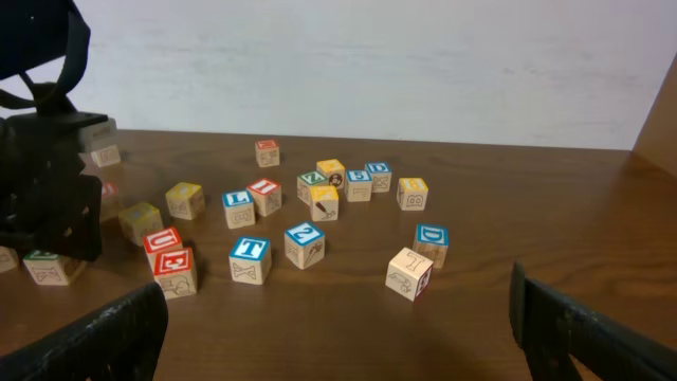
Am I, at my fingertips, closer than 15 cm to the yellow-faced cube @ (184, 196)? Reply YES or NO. NO
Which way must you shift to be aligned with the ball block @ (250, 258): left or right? Left
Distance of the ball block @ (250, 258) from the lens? Approx. 30.4 cm
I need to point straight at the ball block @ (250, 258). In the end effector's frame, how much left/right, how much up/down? 7.7 cm left and 11.1 cm down
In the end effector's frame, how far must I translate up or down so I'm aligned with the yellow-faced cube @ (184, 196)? 9.6 cm down
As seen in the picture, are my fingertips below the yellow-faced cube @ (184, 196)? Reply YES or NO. YES
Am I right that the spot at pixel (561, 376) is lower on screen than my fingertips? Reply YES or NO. YES
